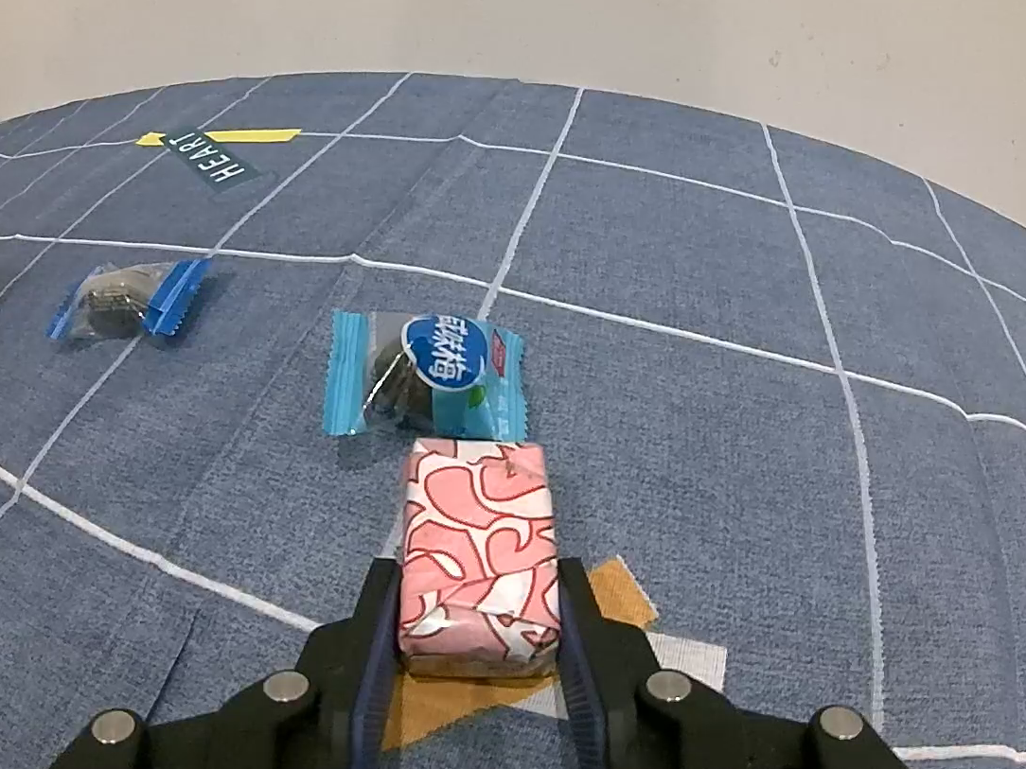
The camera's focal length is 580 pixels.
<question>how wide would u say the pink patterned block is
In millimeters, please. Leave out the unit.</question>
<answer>30</answer>
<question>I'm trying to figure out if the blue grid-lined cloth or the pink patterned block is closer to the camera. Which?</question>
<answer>pink patterned block</answer>
